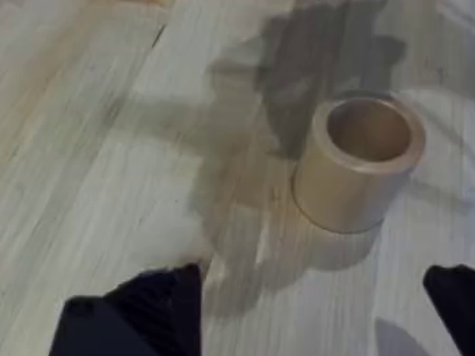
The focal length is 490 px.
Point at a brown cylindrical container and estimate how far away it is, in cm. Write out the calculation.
Pixel: (367, 137)
Edge pixels: (335, 232), (381, 94)
Span in the image = √((381 - 335)² + (232 - 94)²) = 145 px
True span ≈ 8.0 cm
Depth = focal length × true span / span in the image = 490 × 8.0 / 145 = 27.0 cm
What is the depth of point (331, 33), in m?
0.384
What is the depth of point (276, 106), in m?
0.344
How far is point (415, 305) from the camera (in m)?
0.269
